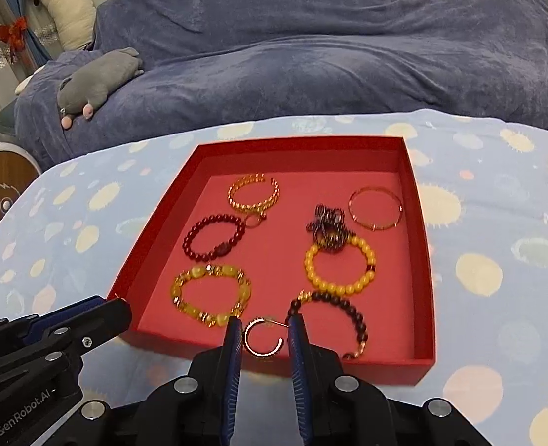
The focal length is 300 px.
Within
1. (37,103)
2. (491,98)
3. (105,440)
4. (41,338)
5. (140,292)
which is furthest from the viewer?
(37,103)

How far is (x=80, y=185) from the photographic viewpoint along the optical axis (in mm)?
484

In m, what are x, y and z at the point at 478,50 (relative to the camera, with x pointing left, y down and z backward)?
(-0.694, -0.610, -0.752)

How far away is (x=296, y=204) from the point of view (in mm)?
323

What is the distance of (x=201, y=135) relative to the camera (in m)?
0.494

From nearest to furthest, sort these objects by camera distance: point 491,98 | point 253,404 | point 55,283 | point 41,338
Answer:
point 41,338, point 253,404, point 55,283, point 491,98

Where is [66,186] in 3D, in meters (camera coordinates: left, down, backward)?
(0.406, -0.081, -0.502)

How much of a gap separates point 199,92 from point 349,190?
73.4 cm

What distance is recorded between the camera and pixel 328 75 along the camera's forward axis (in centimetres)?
78.7

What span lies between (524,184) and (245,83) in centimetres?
77.1

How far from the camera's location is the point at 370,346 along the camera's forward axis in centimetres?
20.1

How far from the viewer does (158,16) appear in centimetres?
117.6

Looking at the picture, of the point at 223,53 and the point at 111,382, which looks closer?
the point at 111,382

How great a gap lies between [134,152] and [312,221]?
15.36 inches

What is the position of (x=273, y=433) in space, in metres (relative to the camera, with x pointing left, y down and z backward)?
(-0.001, 0.140, -0.170)

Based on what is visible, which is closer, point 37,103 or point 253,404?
point 253,404

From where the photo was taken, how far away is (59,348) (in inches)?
3.44

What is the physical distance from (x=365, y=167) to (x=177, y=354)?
0.273 metres

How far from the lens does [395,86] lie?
758 millimetres

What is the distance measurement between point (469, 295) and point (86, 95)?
127.5 centimetres

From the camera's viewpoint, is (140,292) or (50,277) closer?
(140,292)

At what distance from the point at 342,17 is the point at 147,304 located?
1.178m

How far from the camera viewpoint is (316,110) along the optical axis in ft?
2.723
